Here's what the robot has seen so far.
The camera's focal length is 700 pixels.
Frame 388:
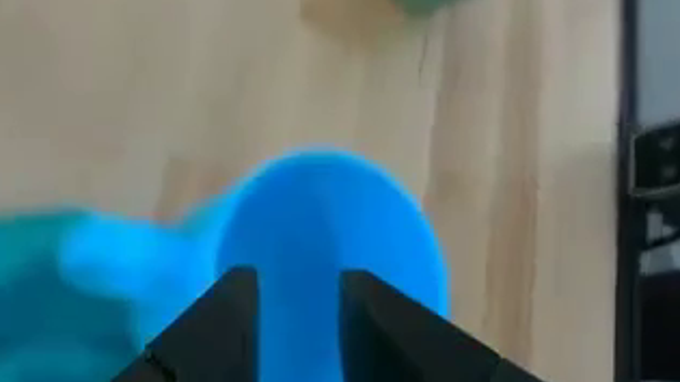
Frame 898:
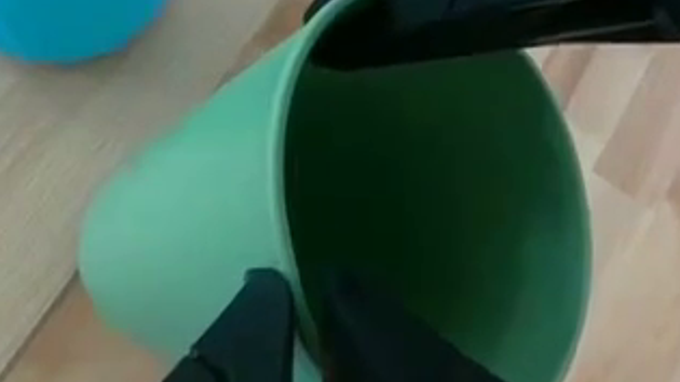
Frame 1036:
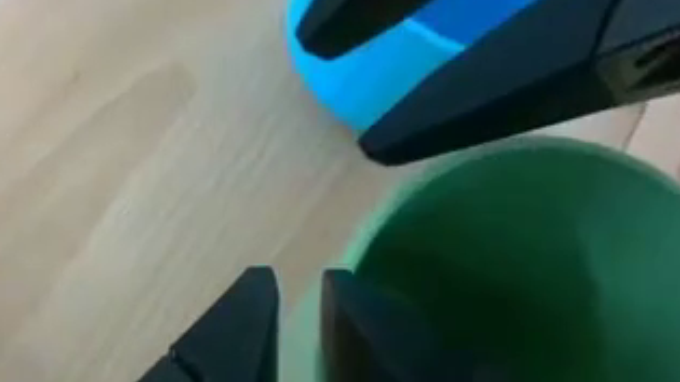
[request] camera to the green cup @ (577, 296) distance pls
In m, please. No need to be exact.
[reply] About 0.17 meters
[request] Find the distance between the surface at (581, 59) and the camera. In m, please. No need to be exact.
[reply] About 0.10 meters
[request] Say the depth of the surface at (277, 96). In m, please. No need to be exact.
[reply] About 0.27 meters
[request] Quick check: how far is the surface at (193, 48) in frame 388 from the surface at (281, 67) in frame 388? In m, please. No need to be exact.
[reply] About 0.05 meters
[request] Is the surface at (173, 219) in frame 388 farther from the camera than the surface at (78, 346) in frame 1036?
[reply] Yep
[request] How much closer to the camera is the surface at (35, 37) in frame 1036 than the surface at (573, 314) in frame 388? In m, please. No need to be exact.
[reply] 0.18 meters
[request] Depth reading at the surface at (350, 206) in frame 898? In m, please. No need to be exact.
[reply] About 0.20 meters
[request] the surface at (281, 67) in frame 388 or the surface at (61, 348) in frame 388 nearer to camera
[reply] The surface at (61, 348) in frame 388
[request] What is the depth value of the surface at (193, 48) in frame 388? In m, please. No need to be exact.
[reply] About 0.33 meters
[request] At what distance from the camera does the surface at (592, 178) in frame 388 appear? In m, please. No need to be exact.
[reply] About 0.47 meters
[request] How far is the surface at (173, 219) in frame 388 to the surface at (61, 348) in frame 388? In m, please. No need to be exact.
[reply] About 0.08 meters
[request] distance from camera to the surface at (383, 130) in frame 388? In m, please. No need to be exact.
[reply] About 0.38 meters
